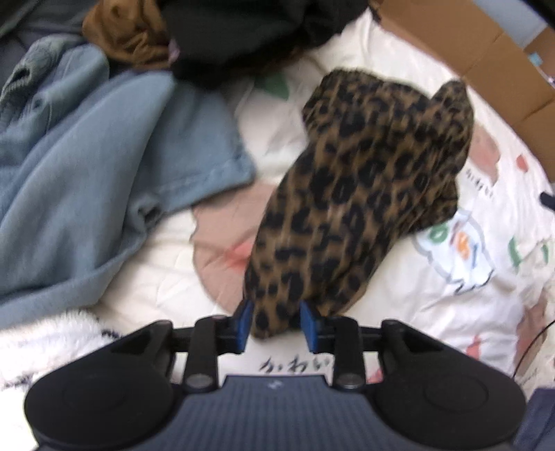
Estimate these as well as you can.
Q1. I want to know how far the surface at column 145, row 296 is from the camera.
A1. 223 mm

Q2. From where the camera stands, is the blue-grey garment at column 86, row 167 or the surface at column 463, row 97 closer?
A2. The blue-grey garment at column 86, row 167

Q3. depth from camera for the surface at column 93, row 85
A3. 162 mm

